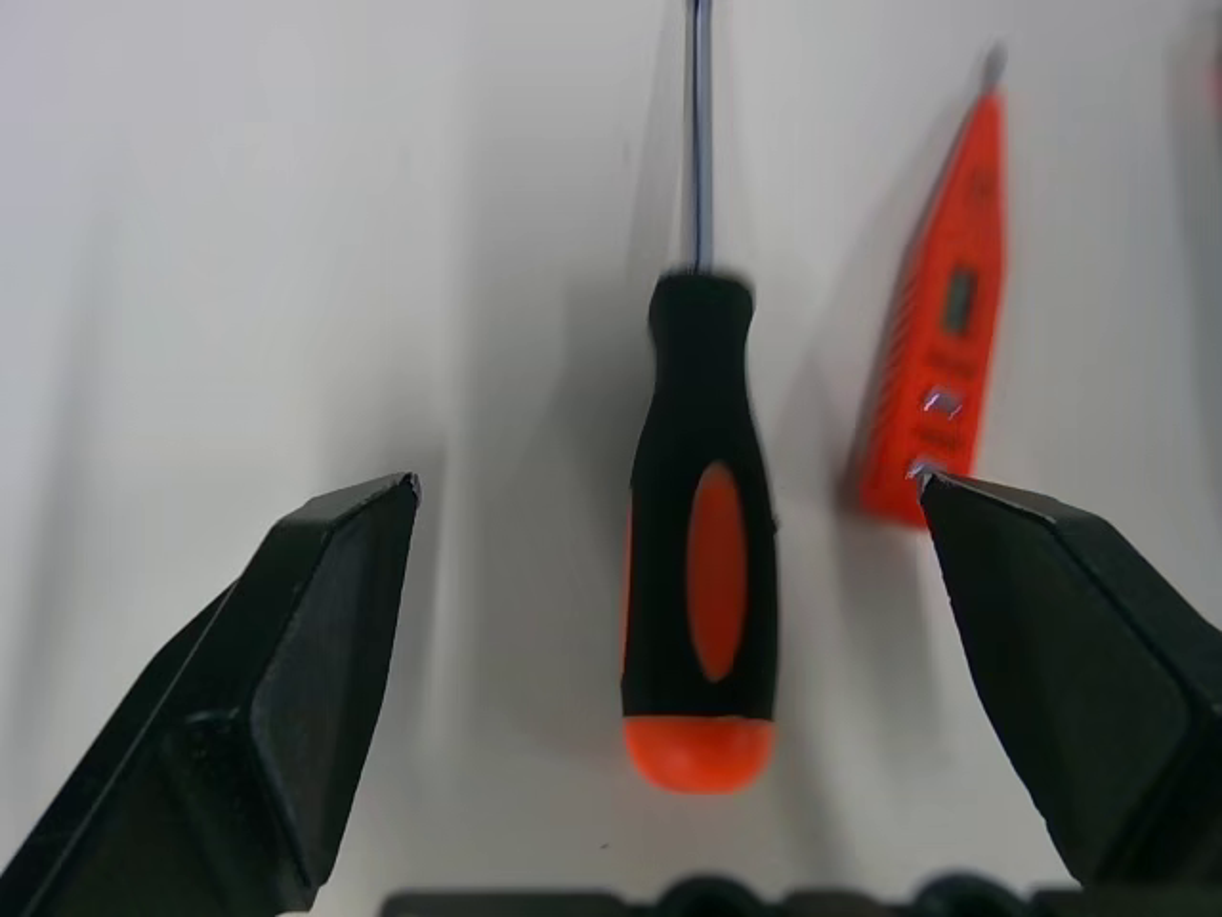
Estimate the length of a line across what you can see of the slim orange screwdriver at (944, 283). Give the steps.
Actual size ≈ 1.7 cm
Edge pixels: (905, 275), (1000, 295)
Apparent size = √((1000 − 905)² + (295 − 275)²) = 97 px
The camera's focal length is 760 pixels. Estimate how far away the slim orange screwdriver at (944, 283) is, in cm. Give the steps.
Depth = focal length × actual size / apparent size = 760 × 1.7 / 97 = 13.3 cm
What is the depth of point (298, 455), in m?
0.12
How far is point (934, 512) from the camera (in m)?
0.10
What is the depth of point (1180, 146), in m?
0.16
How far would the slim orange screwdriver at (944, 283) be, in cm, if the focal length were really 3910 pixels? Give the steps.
Depth = focal length × actual size / apparent size = 3910 × 1.7 / 97 = 68.5 cm
